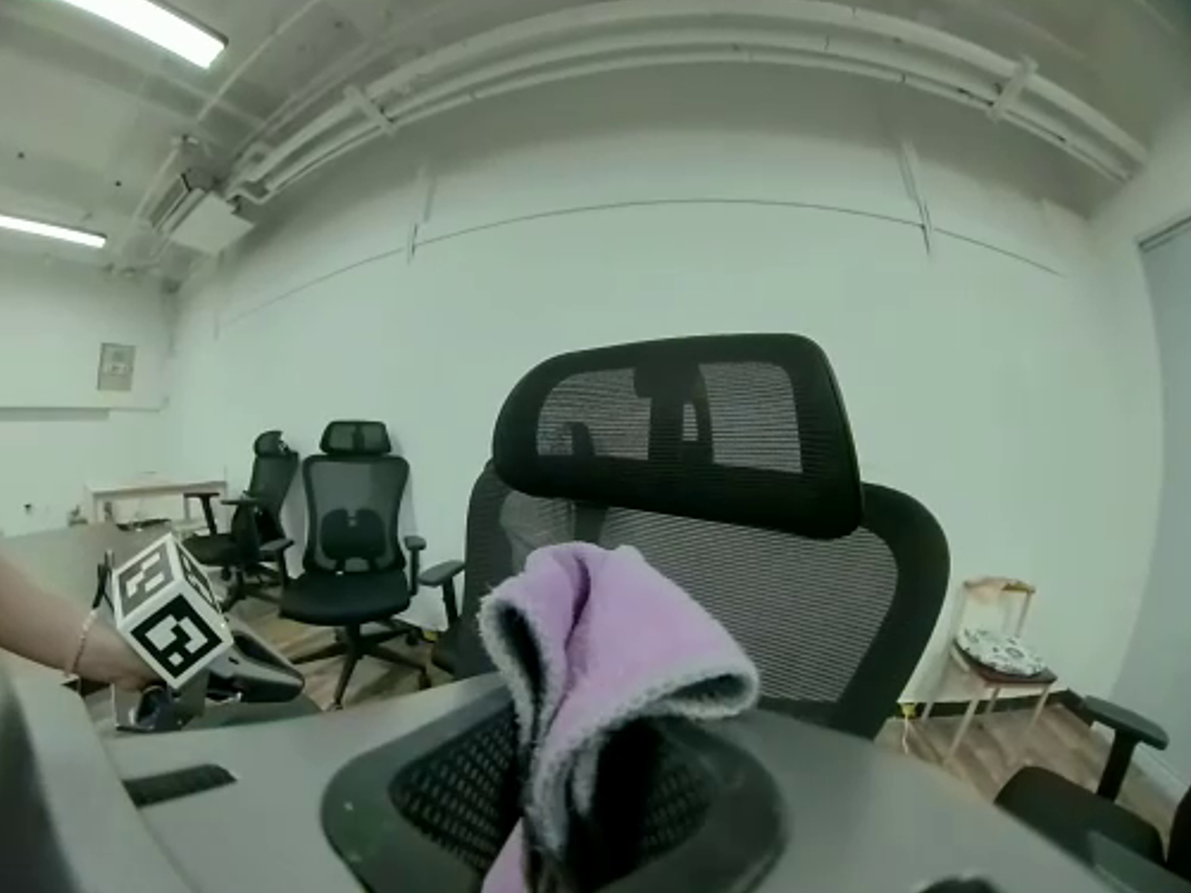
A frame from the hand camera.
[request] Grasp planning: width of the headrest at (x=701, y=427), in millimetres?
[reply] around 178mm
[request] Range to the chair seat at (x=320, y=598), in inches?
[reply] around 47.4in
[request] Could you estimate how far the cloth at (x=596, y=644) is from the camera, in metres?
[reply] around 0.086m
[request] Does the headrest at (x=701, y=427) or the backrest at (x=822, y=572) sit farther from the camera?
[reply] the headrest
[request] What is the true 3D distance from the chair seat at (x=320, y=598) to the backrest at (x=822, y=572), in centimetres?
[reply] around 154.8cm
